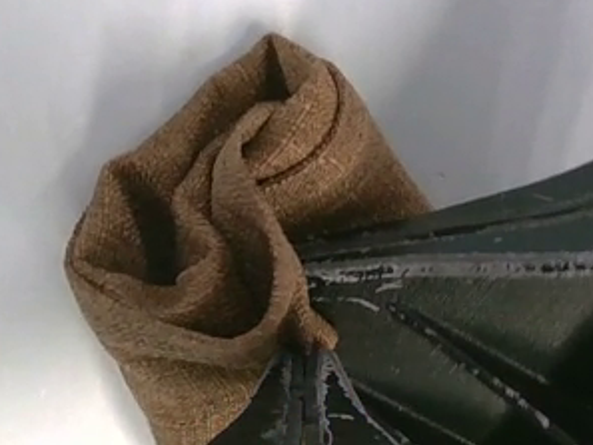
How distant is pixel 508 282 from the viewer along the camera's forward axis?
12.9 cm

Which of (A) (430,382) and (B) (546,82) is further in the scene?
(B) (546,82)

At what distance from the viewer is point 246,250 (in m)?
0.14

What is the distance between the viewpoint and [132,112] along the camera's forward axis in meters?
0.15

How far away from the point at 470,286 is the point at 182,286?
0.05m

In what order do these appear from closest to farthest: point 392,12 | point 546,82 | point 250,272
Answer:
point 250,272, point 392,12, point 546,82

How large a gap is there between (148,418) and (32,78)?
0.227ft

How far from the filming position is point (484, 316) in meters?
0.13

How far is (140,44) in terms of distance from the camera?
14.6 cm

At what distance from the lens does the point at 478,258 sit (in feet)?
0.43

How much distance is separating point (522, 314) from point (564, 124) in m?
0.10

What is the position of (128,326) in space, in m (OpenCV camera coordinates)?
(-0.031, 0.019, 0.140)

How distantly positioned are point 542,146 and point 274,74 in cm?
9.1

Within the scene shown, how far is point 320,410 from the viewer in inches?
4.30

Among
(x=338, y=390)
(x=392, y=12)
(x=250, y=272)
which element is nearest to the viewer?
(x=338, y=390)

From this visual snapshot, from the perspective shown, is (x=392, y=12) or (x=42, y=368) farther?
(x=392, y=12)

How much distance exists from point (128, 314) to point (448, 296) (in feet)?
0.19

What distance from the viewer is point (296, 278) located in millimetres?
134

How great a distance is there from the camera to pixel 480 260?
0.13 m

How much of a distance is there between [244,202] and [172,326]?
1.00 inches

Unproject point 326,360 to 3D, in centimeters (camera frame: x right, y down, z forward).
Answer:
(0.5, 2.4, 13.5)

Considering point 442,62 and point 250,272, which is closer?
point 250,272

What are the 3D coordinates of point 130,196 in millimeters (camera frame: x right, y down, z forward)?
(-31, -5, 146)
